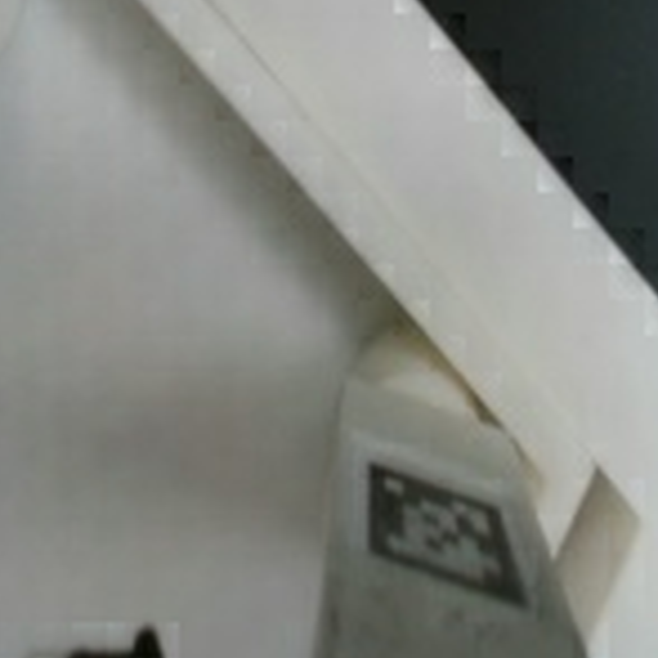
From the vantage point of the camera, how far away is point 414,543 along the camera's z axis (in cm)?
9.3

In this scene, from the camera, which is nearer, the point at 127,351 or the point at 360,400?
the point at 360,400

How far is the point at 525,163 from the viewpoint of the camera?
0.124 m

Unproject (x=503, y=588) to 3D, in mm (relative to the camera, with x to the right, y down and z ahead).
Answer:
(22, 19, 89)

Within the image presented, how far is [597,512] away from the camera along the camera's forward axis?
0.133 metres

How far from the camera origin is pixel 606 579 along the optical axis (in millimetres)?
132

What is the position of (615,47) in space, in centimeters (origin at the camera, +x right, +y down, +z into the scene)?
(6.1, -3.4, 14.5)

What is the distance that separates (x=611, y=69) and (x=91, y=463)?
4.92 inches

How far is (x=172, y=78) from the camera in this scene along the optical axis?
15.5 centimetres

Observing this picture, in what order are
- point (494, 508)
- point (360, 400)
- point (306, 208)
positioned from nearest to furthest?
point (494, 508)
point (360, 400)
point (306, 208)

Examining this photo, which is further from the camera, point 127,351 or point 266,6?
point 127,351

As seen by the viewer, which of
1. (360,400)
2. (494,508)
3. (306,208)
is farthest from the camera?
(306,208)

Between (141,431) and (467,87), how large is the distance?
0.087 meters

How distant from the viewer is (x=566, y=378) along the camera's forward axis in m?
0.128

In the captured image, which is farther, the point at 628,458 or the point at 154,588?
the point at 154,588

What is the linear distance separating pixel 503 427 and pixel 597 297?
22 mm

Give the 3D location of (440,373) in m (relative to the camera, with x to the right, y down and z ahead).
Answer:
(0.022, 0.005, 0.138)

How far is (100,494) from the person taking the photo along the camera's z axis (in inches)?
6.58

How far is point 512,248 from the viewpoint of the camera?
12.6 cm

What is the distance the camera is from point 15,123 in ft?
0.525

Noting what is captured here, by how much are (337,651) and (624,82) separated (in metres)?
0.107

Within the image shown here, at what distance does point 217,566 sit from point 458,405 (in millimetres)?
63

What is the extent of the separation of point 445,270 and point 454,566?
0.044 m
